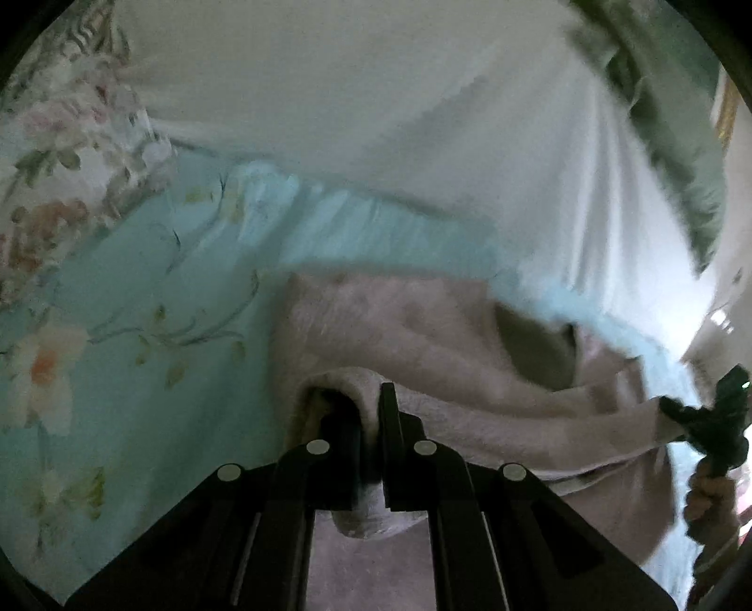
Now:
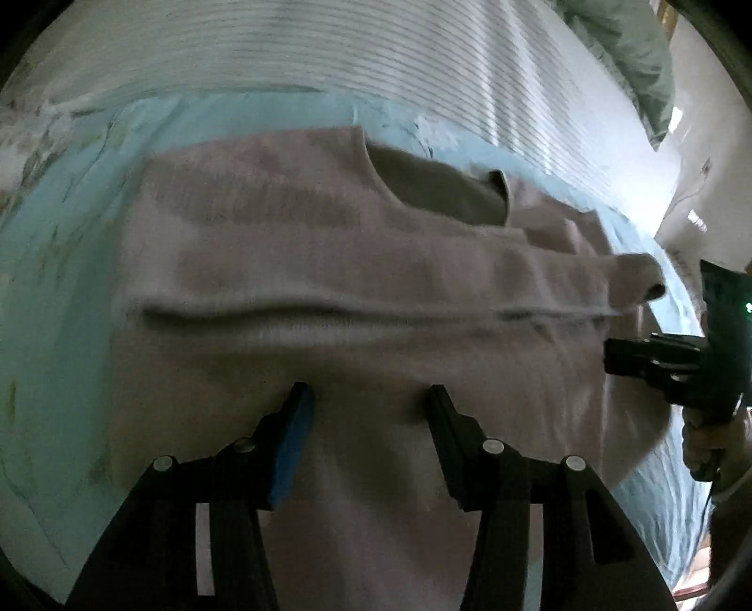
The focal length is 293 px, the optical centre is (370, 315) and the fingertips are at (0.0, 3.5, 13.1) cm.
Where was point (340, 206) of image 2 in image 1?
[478, 382]
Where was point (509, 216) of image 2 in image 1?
[577, 373]
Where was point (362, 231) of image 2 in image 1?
[489, 406]
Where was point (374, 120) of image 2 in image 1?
[489, 268]
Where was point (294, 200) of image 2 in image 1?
[442, 370]
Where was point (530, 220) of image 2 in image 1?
[591, 374]
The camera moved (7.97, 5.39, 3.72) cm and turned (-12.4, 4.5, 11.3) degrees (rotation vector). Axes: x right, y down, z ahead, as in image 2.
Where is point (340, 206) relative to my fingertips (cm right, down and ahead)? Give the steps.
Same point in image 1: (478, 382)
Lens distortion: too large to triangulate
Depth: about 15.9 cm
Right of the camera: about -1.7 cm
Down from the camera: about -6.3 cm
Offset = (right, down, depth) - fingertips = (-1.7, -6.3, 15.9) - (0.0, 3.5, 13.1) = (-1.7, -9.8, 2.8) cm
Between the fingers? no
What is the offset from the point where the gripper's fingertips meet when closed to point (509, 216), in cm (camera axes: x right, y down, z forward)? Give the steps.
Same point in image 1: (577, 373)
Lens distortion: too large to triangulate
Depth: about 23.2 cm
Right of the camera: about 12.6 cm
Down from the camera: about -8.9 cm
Offset = (right, down, depth) - fingertips = (12.6, -8.9, 23.2) - (0.0, 3.5, 13.1) = (12.6, -12.4, 10.1) cm
Between the fingers? no
